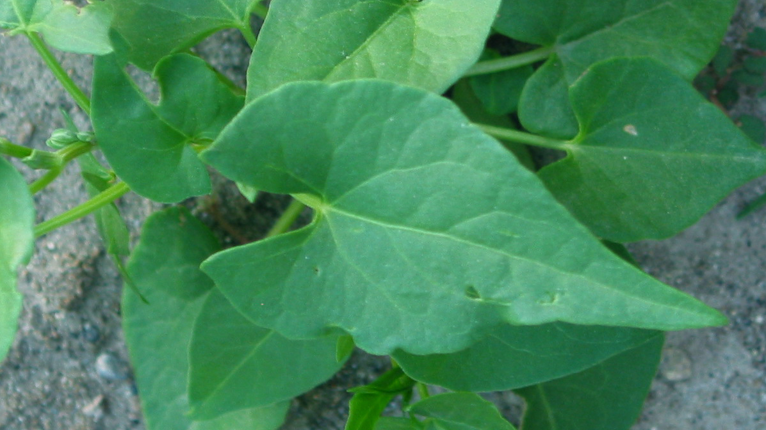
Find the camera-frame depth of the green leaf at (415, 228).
13.6 centimeters
